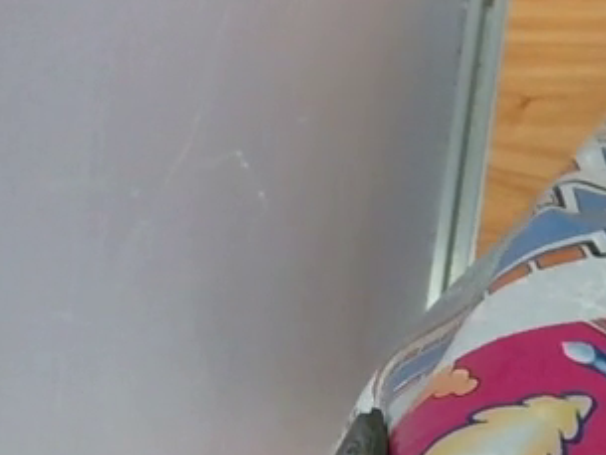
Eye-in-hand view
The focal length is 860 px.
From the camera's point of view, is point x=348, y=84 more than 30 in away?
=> No
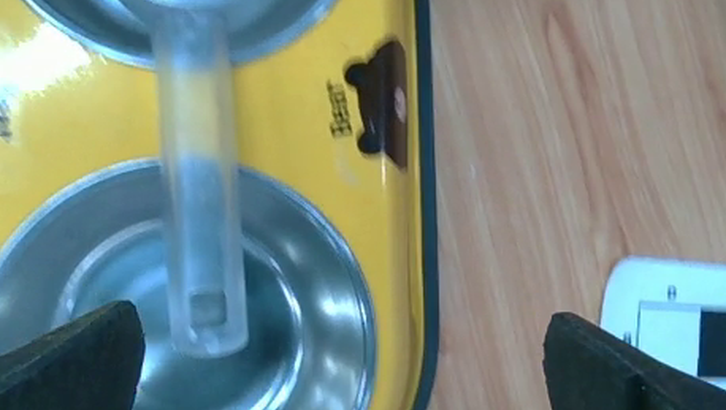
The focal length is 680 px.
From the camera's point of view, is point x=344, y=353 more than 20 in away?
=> No
